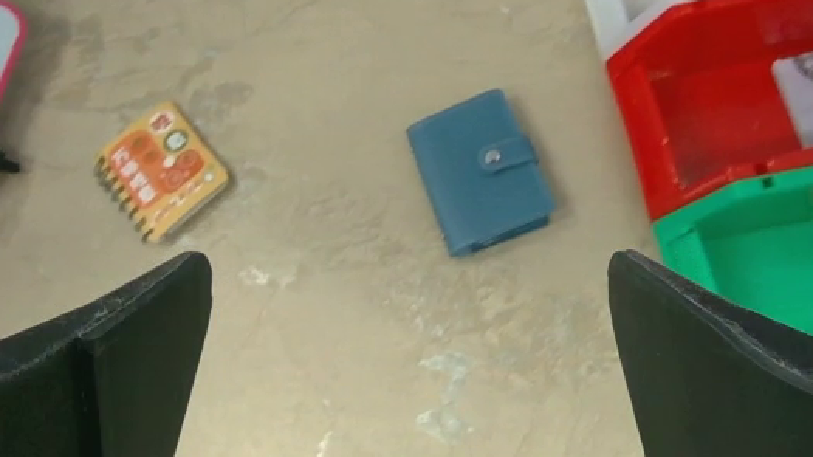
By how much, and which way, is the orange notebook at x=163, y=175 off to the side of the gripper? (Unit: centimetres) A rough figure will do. 20 cm left
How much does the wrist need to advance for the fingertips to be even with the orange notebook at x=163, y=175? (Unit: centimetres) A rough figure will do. Approx. 27 cm
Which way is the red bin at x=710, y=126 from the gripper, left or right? Right
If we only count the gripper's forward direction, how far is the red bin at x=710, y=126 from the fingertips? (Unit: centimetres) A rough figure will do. Approx. 25 cm
